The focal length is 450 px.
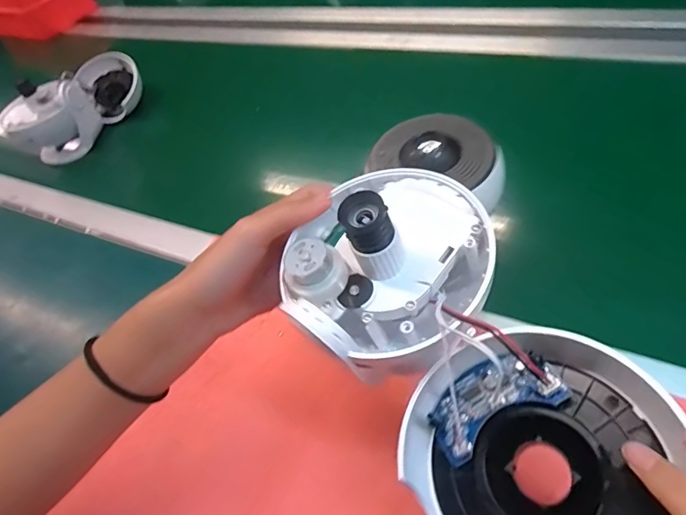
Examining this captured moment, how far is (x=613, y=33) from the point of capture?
1.937ft

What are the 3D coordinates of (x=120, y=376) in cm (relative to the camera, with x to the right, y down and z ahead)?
(-13.5, 7.2, 27.3)

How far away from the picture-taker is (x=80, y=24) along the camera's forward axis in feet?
3.222

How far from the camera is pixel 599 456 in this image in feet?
0.664

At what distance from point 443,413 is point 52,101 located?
660mm

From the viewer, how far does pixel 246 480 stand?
1.142 feet

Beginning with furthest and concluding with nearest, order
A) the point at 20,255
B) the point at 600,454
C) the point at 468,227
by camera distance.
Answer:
the point at 20,255 > the point at 468,227 > the point at 600,454

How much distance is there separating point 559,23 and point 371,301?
0.593 m

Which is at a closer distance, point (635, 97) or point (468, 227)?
point (468, 227)

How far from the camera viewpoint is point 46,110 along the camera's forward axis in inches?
23.81

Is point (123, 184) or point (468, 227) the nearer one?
point (468, 227)

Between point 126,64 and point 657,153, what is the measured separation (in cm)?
78.9

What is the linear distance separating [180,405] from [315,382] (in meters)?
0.117

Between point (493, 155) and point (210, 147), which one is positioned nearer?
point (493, 155)

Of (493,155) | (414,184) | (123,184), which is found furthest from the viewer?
(123,184)

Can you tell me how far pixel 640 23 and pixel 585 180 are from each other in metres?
0.224

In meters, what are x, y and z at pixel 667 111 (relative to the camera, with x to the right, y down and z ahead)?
(0.405, -0.183, 0.550)

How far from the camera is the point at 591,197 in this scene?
611mm

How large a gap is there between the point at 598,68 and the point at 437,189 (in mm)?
447

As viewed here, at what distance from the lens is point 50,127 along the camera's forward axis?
62.2cm

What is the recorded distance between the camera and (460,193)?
254 millimetres

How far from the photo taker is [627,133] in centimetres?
57.5

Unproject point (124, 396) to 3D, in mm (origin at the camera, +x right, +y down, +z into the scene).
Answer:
(-135, 85, 278)
